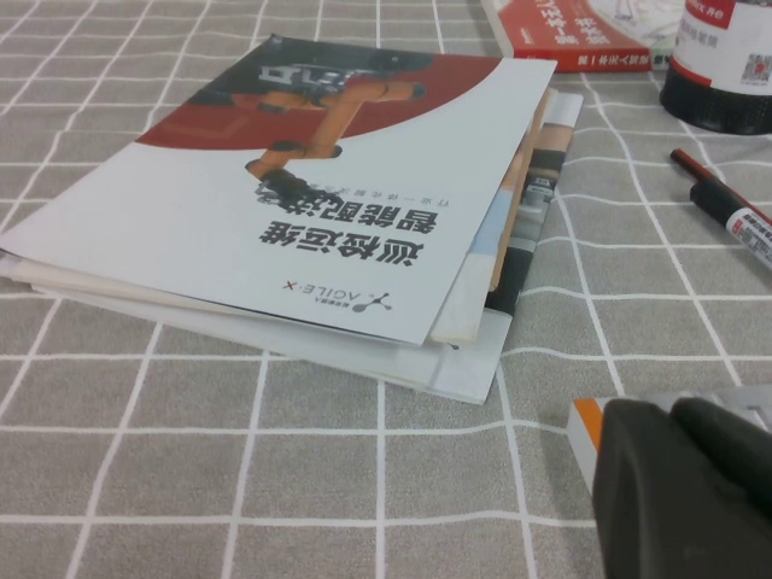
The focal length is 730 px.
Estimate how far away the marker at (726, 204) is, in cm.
35.5
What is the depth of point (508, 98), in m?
0.46
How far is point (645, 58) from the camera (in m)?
0.52
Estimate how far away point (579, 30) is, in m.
0.55
